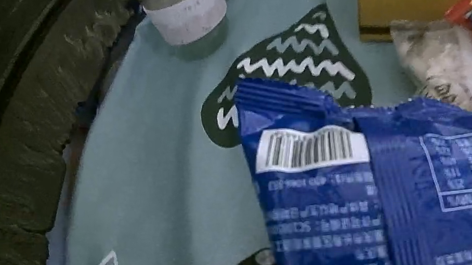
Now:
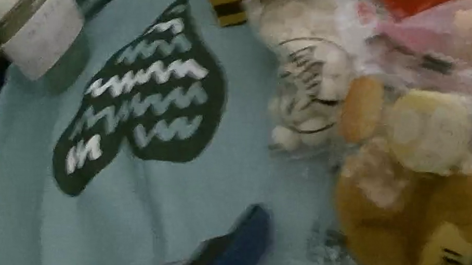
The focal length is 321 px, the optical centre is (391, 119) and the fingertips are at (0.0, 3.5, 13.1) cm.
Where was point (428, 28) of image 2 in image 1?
out of view
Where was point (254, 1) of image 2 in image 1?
[402, 36]
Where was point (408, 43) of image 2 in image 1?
out of view
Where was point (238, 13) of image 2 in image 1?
[377, 34]
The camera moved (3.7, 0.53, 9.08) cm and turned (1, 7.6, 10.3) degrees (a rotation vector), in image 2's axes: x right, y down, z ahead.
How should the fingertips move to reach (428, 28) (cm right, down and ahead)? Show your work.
Match in image 1: out of view, so can't triangulate
Depth ≈ 11.4 cm
Right of the camera = (x - centre x) × depth / focal length = (428 - 391) × 11.4 / 321 = 1.3 cm
Down from the camera = (y - centre y) × depth / focal length = (28 - 119) × 11.4 / 321 = -3.2 cm
From the fingertips = (right, down, depth) - fingertips = (1.3, -3.2, 11.4) - (0.0, 3.5, 13.1) = (1.3, -6.7, -1.7) cm
Between the fingers? no
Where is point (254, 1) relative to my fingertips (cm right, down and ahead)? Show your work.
Match in image 1: (402, 36)
Lens distortion: too large to triangulate
Depth ≈ 14.7 cm
Right of the camera ≈ -7.0 cm
Down from the camera ≈ -6.0 cm
From the fingertips = (right, down, depth) - fingertips = (-7.0, -6.0, 14.7) - (0.0, 3.5, 13.1) = (-7.0, -9.5, 1.6) cm
Between the fingers? no
